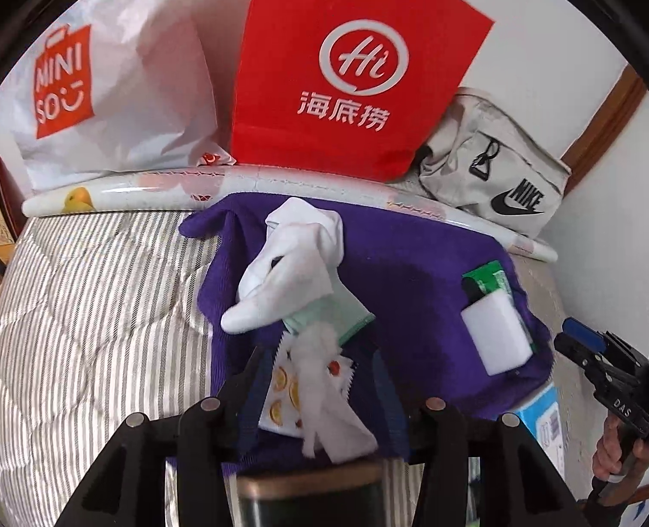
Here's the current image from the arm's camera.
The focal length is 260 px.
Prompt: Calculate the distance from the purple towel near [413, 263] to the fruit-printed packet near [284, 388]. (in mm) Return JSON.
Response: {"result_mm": 192}

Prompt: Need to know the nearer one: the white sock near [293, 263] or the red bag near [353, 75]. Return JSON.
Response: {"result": "white sock"}

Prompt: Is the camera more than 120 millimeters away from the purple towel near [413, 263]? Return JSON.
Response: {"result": true}

